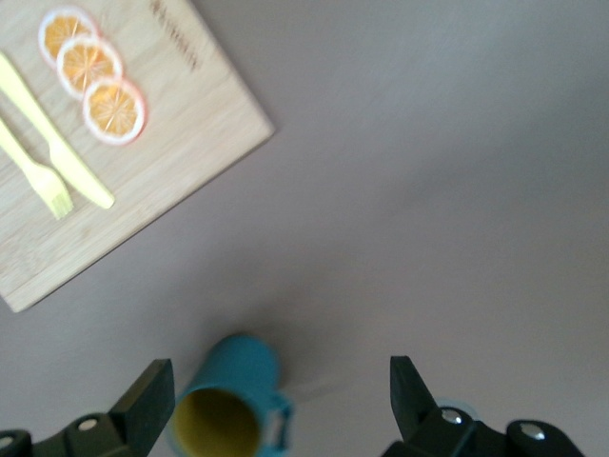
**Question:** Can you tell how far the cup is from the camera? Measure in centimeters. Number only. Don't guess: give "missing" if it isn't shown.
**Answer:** 34.9

